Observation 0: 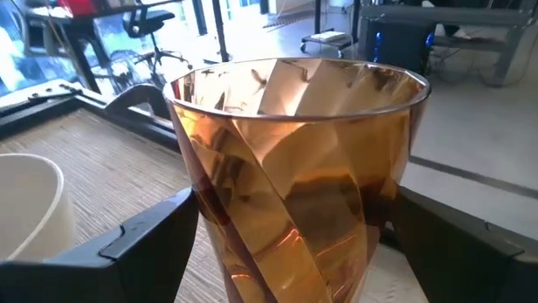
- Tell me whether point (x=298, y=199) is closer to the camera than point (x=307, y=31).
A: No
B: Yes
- B
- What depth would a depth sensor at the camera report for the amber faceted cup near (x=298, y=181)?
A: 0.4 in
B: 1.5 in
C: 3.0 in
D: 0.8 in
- C
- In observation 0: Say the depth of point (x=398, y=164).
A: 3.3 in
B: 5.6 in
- A
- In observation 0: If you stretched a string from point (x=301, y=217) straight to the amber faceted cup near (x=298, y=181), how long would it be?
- 0.5 in
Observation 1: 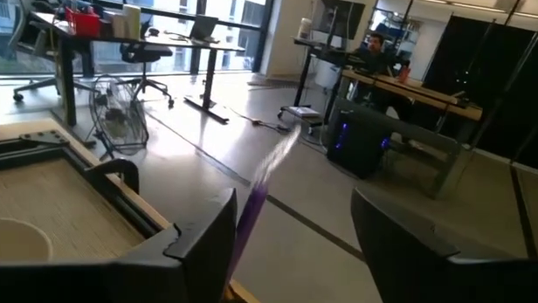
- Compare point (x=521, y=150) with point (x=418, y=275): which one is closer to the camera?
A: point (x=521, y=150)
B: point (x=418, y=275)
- B
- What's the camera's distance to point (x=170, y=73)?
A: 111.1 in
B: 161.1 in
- B
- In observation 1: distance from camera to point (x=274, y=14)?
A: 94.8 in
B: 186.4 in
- B
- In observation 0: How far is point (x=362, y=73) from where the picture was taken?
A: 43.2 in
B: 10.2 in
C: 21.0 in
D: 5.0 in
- D
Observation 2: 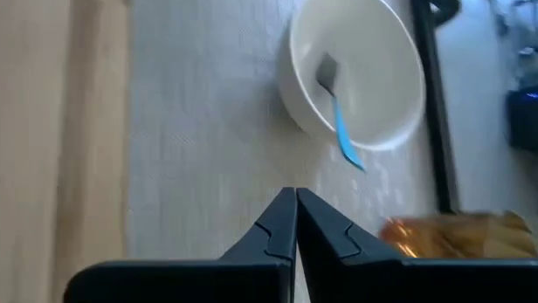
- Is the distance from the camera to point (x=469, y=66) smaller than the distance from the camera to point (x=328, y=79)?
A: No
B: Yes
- A
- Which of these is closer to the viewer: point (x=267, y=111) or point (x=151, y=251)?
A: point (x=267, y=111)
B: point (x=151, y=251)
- B
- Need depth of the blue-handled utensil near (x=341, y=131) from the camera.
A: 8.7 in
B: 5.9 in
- A
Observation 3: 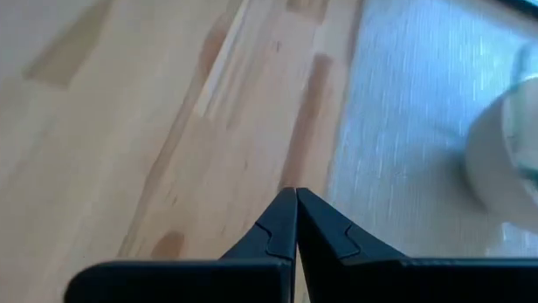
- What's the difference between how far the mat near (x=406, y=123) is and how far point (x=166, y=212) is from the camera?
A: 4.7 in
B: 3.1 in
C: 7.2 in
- B
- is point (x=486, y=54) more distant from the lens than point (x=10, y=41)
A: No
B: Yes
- B
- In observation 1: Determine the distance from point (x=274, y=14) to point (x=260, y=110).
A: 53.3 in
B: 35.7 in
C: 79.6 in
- C
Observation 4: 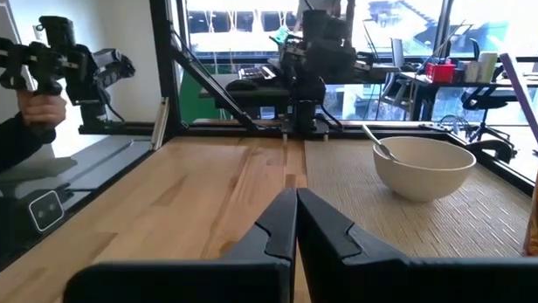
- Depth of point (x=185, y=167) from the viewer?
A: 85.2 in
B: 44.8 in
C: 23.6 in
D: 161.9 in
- C
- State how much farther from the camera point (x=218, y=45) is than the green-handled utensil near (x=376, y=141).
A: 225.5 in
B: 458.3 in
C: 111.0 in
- C
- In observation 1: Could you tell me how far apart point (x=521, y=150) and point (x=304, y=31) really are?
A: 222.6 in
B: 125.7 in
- B
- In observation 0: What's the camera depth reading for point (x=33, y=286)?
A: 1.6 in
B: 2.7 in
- A
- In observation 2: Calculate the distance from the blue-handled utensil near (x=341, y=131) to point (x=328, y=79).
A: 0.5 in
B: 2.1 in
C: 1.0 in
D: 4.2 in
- D
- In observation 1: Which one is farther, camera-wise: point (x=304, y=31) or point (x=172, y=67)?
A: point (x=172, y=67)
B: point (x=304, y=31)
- A
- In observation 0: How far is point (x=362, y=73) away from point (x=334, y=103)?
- 0.7 in
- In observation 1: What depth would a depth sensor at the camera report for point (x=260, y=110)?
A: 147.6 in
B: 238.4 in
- A
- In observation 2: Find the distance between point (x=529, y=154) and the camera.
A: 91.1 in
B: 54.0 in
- A
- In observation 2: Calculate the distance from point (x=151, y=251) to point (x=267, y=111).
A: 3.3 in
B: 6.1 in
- B
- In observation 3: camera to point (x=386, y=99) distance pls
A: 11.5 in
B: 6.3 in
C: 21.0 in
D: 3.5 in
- A
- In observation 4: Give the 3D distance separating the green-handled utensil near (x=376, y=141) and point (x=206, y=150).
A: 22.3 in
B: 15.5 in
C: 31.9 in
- B
